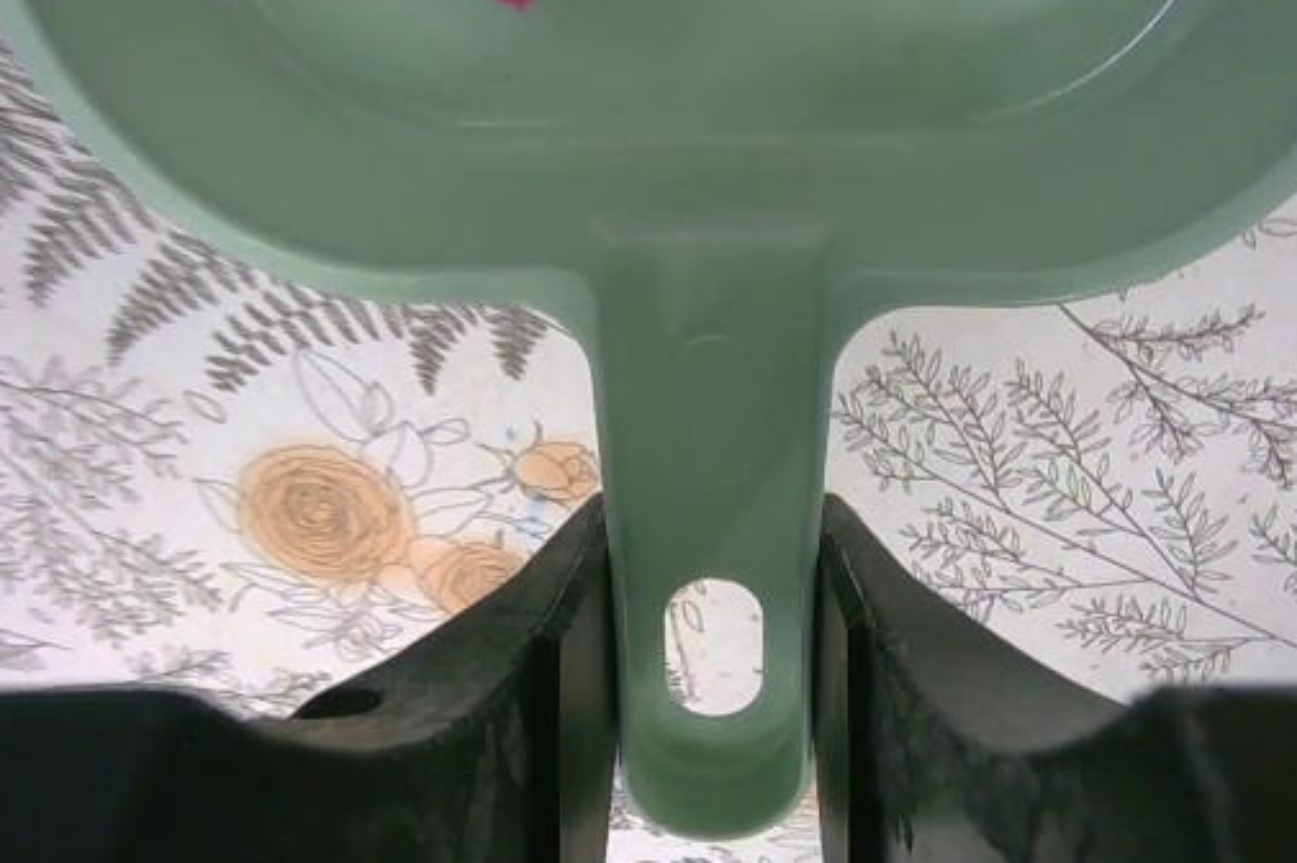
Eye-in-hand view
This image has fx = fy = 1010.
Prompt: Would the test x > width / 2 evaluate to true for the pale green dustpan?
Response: yes

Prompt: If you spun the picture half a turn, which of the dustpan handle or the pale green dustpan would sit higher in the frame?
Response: the dustpan handle

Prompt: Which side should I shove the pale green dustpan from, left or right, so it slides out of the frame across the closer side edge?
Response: left

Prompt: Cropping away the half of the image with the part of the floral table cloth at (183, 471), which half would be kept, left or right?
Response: right

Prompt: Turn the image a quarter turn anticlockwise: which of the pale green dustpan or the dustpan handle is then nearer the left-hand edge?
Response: the pale green dustpan

